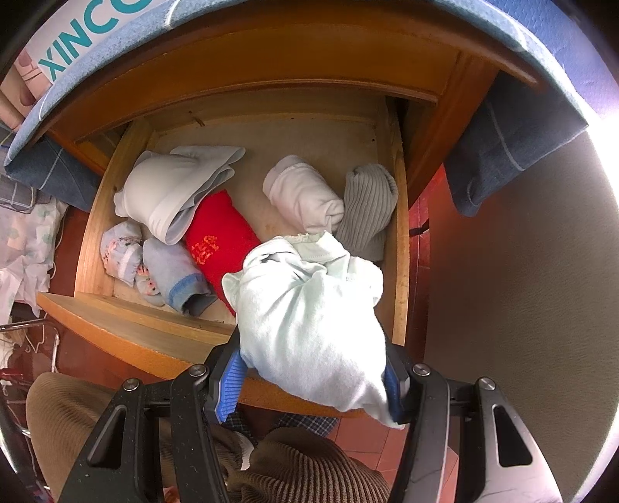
Q1. For this image, determine the depth of the point at (183, 240). Measure in mm. Use a full sentence.
A1. The camera's distance to the point at (183, 240) comes out to 220 millimetres.

Q2. what is distance of the point at (361, 317) to the camera
Measure in mm. Use a full sentence.
A2. In camera coordinates, the point at (361, 317) has a depth of 87 millimetres.

Q3. the point at (273, 312) or the point at (366, 184) nearer to camera
Use a full sentence.
A3. Depth-wise, of the point at (273, 312) and the point at (366, 184), the nearer is the point at (273, 312).

Q4. What is the direct line distance between the point at (240, 185) and the point at (427, 267) (mm)? Use a full sentence.
A4. From the point at (240, 185) to the point at (427, 267) it is 418 millimetres.

Q5. What's the camera's distance to the point at (427, 267) (mm)? Use a full sentence.
A5. The point at (427, 267) sits 481 millimetres from the camera.

Q6. The point at (246, 346) and the point at (240, 185): which one is nearer to the camera? Use a full sentence.
A6. Of the point at (246, 346) and the point at (240, 185), the camera is closer to the point at (246, 346).

Q7. Could you work out the distance between the point at (366, 184) and the point at (361, 317) (mm)? Use a full sentence.
A7. A straight line from the point at (366, 184) to the point at (361, 317) would be 114 millimetres long.

Q8. Estimate the real-world distance between the point at (183, 240) and the point at (246, 346). Measure in mm. Use a full sentence.
A8. The point at (246, 346) lies at a distance from the point at (183, 240) of about 176 millimetres.

